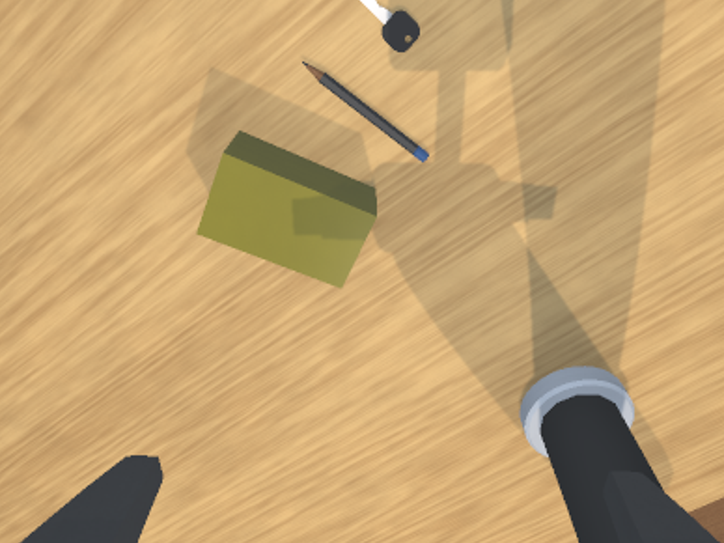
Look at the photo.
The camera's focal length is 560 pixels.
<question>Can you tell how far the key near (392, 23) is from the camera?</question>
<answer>about 12.9 in</answer>
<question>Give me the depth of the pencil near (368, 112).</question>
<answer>about 13.7 in</answer>
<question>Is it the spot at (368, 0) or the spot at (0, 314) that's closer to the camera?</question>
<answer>the spot at (368, 0)</answer>
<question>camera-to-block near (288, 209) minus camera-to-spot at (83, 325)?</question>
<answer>about -3.9 in</answer>
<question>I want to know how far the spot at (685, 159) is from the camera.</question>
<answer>about 14.4 in</answer>
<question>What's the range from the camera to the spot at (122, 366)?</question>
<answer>about 17.9 in</answer>
